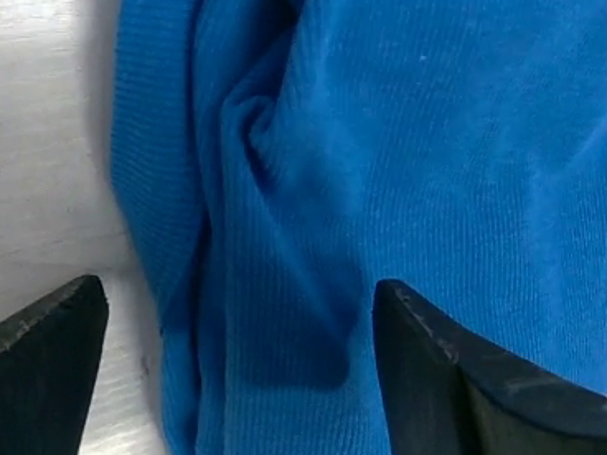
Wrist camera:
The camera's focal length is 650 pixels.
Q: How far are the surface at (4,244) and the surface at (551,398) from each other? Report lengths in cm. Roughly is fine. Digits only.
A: 11
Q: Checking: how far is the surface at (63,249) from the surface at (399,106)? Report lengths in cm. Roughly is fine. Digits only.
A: 8
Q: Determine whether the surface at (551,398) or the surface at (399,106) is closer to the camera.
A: surface at (551,398)
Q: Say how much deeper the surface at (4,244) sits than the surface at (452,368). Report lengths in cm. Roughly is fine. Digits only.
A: 4
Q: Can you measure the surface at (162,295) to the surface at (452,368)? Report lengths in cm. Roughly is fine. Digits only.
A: 7
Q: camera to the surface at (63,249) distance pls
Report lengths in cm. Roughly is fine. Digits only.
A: 14
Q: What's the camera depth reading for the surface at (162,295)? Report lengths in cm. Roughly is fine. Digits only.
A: 14
